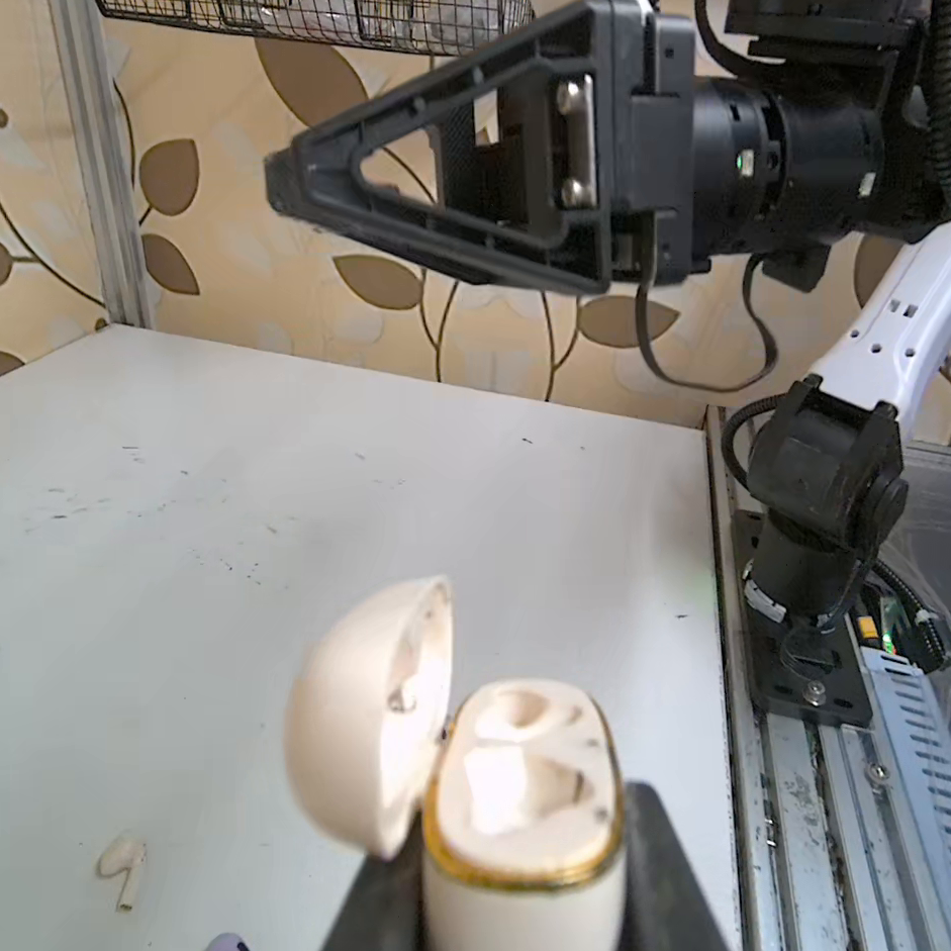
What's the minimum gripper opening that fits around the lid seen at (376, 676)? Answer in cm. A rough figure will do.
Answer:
2cm, roughly.
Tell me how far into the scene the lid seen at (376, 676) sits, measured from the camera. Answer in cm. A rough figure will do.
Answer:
8cm from the camera.
